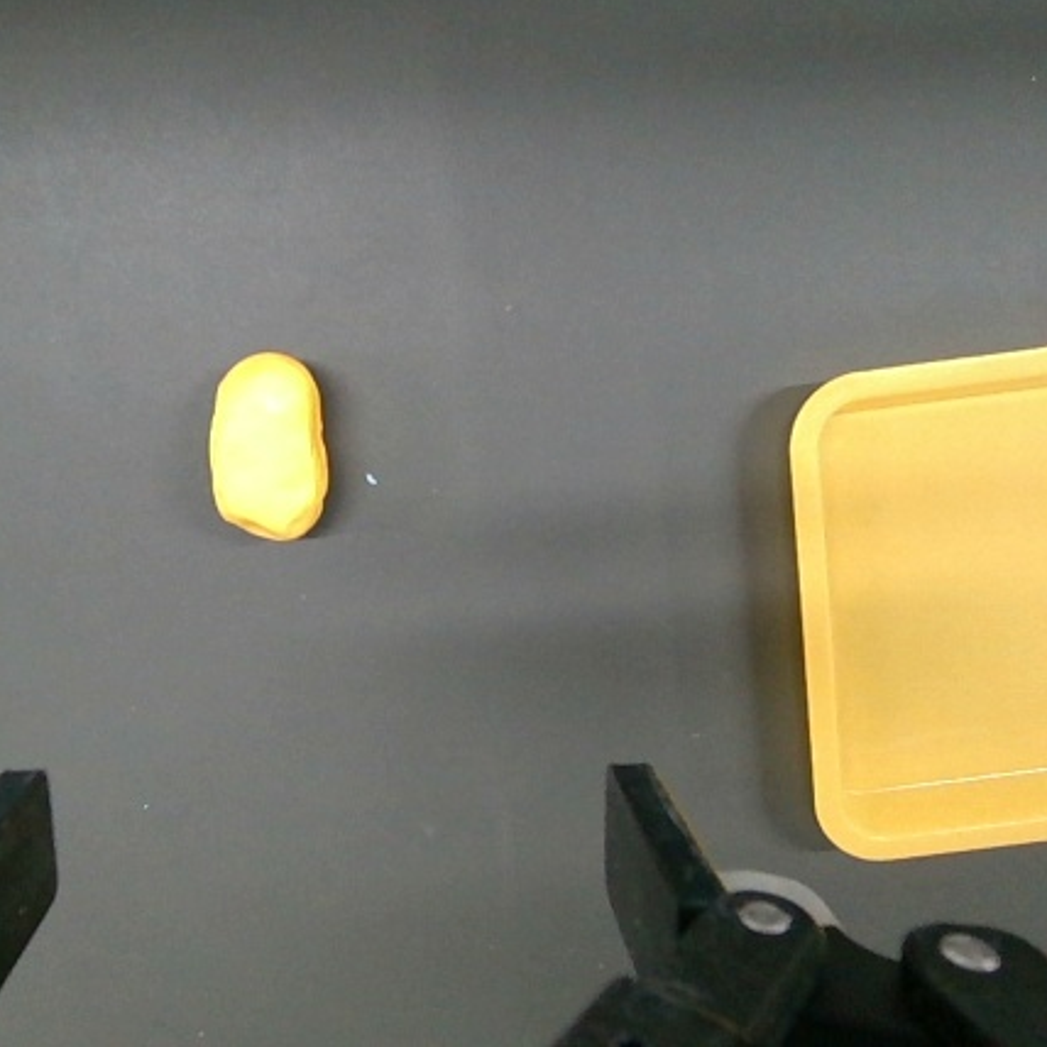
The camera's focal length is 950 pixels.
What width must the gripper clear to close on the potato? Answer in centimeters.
about 5.6 cm

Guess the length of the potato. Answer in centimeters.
about 9.0 cm

